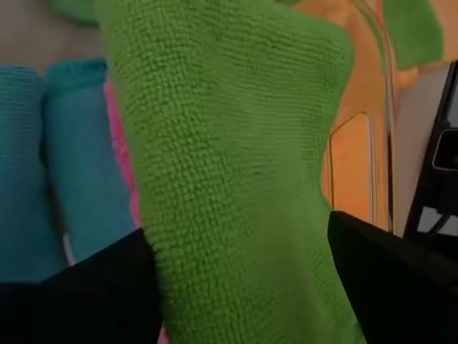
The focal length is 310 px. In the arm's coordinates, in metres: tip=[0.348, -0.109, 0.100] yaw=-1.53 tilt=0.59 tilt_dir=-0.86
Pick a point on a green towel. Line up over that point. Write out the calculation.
Green towel: at (229, 68)
Where the gripper would land: (261, 228)
Gap right in the image ≈ -0.013 m
Gap up in the image ≈ 0.055 m
Image right, in the arm's axes = (cos(yaw), sin(yaw)) = (cos(-1.53), sin(-1.53)) = (0.041, -0.999)
Image up, in the arm's axes = (-sin(yaw), cos(yaw)) = (0.999, 0.041)
Move = gap right × image right + gap up × image up = -0.013 × (0.041, -0.999) + 0.055 × (0.999, 0.041) = (0.054, 0.015) m
Target = tip + move = (0.348, -0.109) + (0.054, 0.015) = (0.402, -0.094) m
Length of the move = √(0.054² + 0.015²) = 0.056 m
Lined up before moving (within 0.02 m)? 0.056 ≥ 0.02, so no
